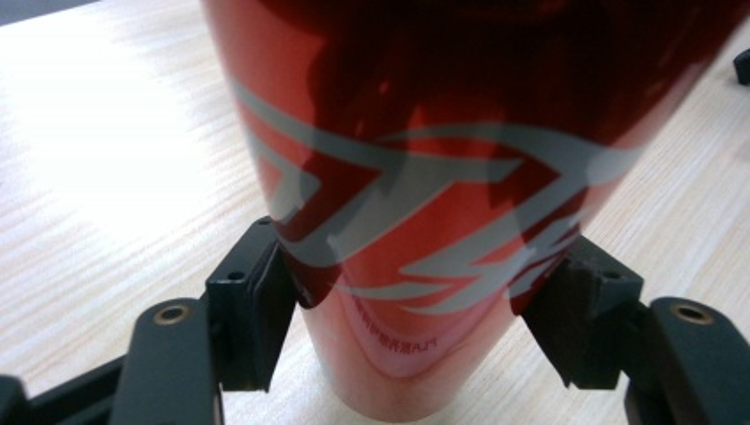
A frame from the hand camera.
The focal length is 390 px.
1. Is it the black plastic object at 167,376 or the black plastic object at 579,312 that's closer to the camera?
black plastic object at 167,376
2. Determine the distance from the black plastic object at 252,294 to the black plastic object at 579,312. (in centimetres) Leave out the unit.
7.7
